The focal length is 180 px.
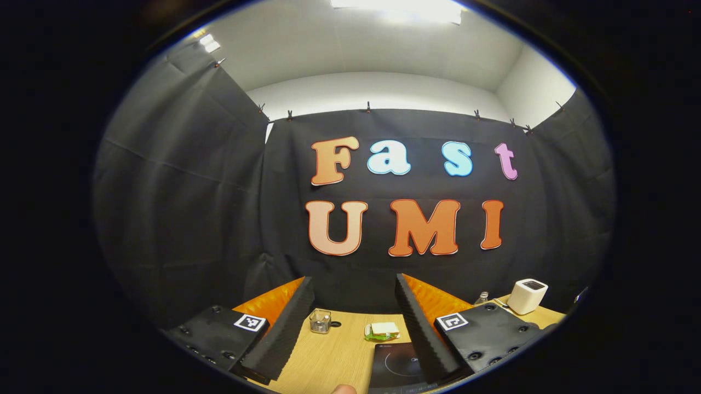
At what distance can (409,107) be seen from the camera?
3.394 ft

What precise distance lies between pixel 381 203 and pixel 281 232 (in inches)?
23.08

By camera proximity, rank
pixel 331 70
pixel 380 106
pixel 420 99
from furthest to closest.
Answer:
1. pixel 331 70
2. pixel 420 99
3. pixel 380 106

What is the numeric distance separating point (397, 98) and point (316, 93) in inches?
44.90

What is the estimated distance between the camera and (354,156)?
0.959 meters

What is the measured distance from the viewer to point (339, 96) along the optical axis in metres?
1.943

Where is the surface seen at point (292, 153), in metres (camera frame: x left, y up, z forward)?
(0.375, 0.337, 1.045)

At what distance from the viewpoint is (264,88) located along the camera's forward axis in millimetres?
2252

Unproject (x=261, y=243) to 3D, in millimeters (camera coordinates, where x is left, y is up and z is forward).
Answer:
(512, -285, 888)

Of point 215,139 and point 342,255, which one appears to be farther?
point 342,255

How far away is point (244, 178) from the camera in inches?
31.64

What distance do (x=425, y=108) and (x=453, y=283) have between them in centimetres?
127.1

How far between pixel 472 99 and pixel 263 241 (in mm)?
2987

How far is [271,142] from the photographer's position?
1.060 metres

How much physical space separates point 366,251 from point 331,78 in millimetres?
2752

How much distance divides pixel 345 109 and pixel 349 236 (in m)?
0.972

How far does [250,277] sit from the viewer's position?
71.1cm

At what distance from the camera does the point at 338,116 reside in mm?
1070

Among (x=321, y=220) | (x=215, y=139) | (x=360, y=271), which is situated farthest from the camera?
(x=321, y=220)

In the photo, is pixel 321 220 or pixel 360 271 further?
pixel 321 220

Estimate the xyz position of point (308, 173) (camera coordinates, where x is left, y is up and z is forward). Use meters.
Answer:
(0.244, 0.175, 0.987)

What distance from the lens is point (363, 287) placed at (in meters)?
0.782
